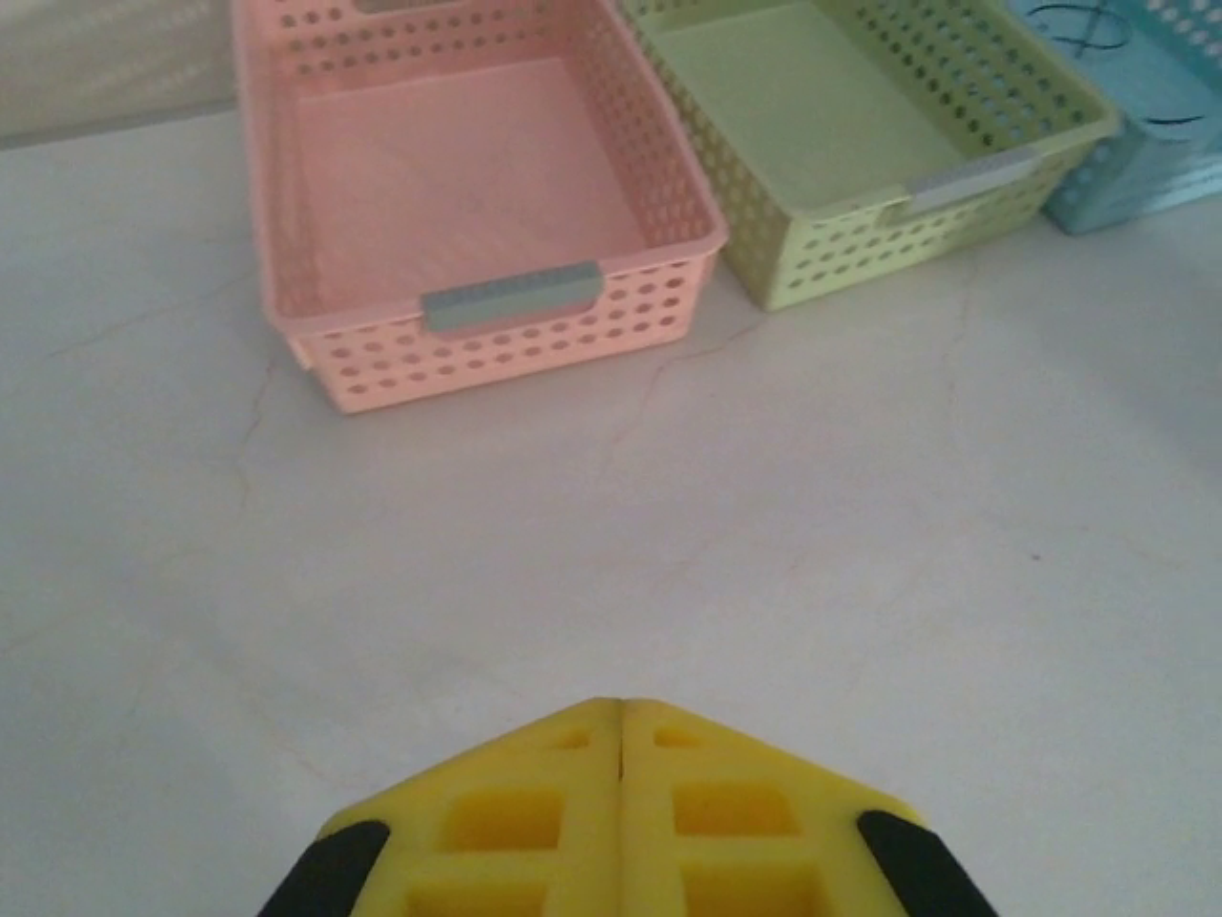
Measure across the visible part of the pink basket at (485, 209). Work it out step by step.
True span ≈ 21.1 cm
Edge pixels: (253, 210), (696, 161)
Span in the image = √((696 − 253)² + (210 − 161)²) = 446 px
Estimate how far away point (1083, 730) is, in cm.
32.0
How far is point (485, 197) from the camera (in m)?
0.463
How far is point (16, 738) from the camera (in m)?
0.308
